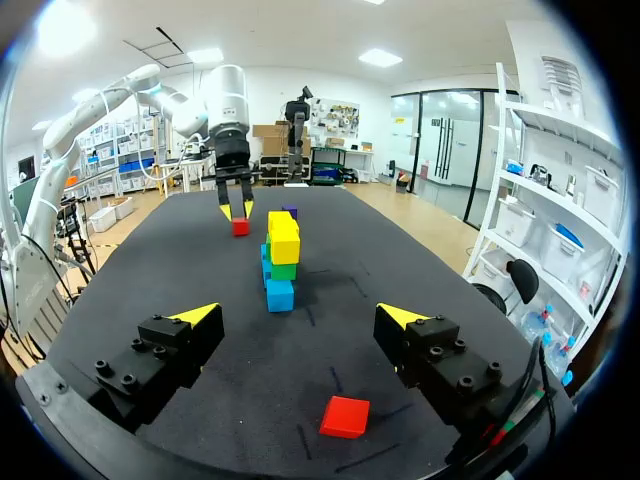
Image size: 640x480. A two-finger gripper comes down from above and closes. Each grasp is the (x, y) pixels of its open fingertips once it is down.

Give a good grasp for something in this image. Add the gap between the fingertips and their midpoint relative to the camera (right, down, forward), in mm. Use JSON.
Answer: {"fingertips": [[264, 248], [305, 248]], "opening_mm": 53, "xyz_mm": [-27, 19, 267]}

